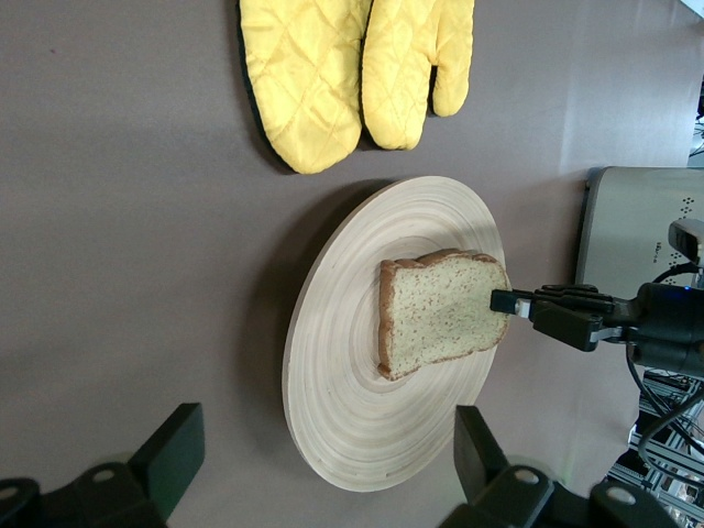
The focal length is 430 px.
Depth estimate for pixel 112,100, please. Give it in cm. 23.5 cm
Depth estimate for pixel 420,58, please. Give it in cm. 36.0 cm
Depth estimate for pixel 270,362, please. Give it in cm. 34.4 cm
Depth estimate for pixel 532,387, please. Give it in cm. 73.0 cm
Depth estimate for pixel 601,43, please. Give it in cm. 64.7 cm
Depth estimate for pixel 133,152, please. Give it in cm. 24.7 cm
